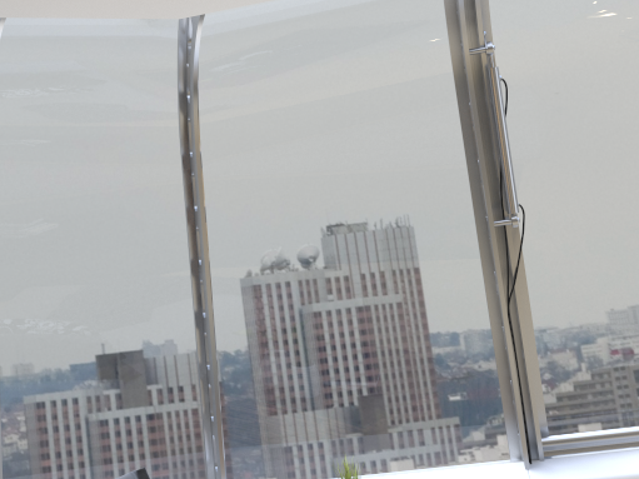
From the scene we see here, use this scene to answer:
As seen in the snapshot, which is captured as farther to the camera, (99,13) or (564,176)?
(564,176)

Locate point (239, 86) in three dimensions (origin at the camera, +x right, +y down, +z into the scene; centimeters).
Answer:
(-43, -83, 599)

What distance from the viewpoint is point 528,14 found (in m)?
5.79

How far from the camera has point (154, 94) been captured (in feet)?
19.5

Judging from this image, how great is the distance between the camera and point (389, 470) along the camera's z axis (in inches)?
248

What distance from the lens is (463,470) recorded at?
6.00 meters

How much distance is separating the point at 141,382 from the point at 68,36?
1942 mm

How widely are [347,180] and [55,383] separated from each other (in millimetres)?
1929

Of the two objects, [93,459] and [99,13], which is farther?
[93,459]

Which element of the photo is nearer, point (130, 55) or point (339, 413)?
point (130, 55)

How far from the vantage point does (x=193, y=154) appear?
5932mm

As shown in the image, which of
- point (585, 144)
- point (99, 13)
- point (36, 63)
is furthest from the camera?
point (585, 144)

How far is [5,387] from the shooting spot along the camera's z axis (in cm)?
578

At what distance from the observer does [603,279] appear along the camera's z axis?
605cm

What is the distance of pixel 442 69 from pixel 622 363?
1.83m

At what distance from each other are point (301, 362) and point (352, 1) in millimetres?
1988

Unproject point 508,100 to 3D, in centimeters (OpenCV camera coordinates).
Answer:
(98, -73, 595)

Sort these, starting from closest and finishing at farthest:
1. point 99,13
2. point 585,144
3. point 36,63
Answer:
point 99,13 → point 36,63 → point 585,144

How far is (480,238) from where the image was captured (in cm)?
602

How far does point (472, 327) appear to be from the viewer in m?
6.14

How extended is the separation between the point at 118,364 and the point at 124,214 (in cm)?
83

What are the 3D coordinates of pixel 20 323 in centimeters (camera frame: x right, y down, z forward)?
(-159, 45, 578)

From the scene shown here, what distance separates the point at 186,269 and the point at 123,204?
1.73 feet
